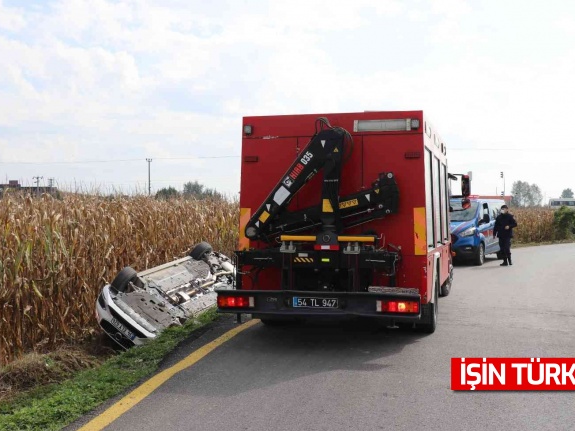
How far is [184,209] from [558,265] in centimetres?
1024

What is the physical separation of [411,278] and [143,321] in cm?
339

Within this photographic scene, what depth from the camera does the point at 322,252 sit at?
7300 millimetres

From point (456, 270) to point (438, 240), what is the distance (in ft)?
26.2

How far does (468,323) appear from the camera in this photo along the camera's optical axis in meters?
8.78

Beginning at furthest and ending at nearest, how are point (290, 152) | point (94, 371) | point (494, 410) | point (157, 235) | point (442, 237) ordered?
point (157, 235), point (442, 237), point (290, 152), point (94, 371), point (494, 410)

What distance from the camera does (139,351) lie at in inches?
277

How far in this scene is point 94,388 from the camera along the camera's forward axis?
5657 mm

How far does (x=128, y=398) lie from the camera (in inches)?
213

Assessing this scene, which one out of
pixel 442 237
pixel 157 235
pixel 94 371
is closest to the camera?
pixel 94 371

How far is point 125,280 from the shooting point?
28.9 ft

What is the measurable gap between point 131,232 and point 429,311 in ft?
18.2

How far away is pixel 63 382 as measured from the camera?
6.45 m

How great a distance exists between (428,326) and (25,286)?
16.2 feet

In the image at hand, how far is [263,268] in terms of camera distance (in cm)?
756

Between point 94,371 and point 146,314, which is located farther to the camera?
point 146,314

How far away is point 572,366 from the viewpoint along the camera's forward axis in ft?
21.1

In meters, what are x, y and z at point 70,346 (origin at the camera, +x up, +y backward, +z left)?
(-1.64, -8.29, 2.72)

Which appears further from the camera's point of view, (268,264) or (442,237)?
(442,237)

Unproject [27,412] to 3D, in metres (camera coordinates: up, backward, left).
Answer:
(-1.51, -5.08, 2.00)

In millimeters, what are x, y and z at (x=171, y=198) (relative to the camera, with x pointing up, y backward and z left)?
(386, -14977, 2632)

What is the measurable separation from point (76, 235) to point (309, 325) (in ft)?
11.3
